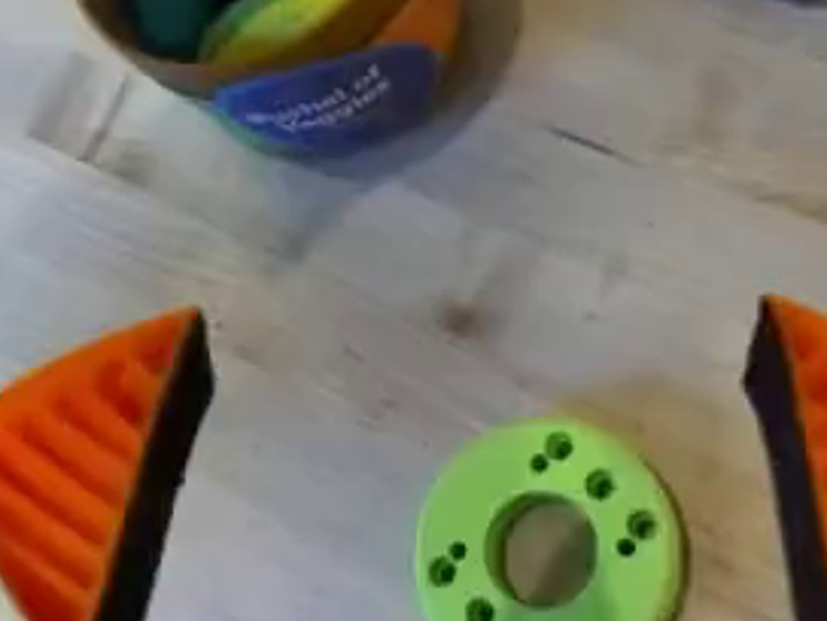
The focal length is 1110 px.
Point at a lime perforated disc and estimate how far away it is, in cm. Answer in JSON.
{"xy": [548, 555], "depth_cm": 37.8}
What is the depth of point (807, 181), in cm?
40.2
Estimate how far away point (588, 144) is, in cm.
43.3
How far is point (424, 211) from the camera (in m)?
0.444
